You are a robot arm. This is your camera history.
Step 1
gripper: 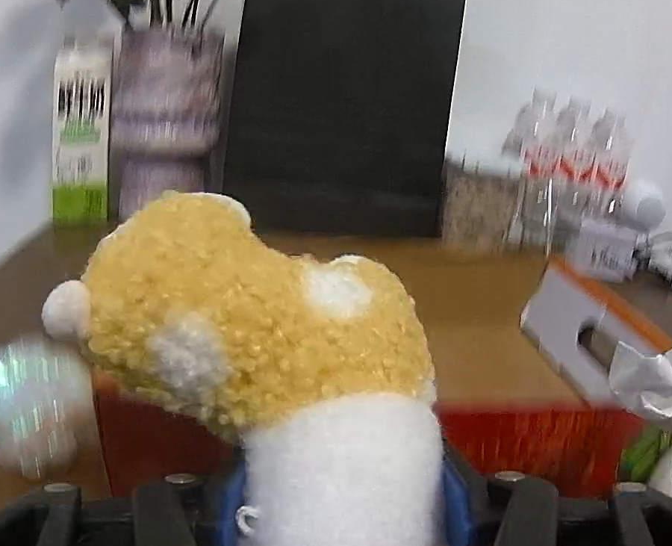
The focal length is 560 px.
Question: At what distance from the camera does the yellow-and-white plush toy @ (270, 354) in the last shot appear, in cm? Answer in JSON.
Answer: {"result_cm": 12.6}

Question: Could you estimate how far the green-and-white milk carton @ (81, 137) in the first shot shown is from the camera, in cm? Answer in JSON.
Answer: {"result_cm": 62.2}

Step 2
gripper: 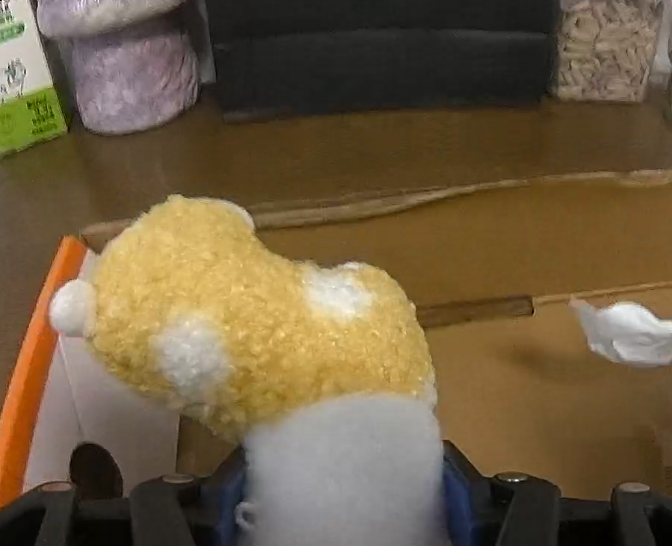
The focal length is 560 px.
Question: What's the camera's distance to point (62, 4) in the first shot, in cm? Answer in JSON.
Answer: {"result_cm": 64.8}

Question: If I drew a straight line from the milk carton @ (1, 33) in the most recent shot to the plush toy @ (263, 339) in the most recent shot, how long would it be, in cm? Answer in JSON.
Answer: {"result_cm": 42.0}

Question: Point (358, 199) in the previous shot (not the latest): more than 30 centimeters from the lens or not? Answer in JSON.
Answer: {"result": true}

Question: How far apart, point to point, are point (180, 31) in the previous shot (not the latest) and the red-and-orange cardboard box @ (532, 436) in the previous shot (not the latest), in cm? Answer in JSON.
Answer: {"result_cm": 54.6}

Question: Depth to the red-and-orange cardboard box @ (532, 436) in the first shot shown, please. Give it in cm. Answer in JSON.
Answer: {"result_cm": 24.5}

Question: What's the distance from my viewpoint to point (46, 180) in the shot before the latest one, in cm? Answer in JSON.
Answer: {"result_cm": 72.9}

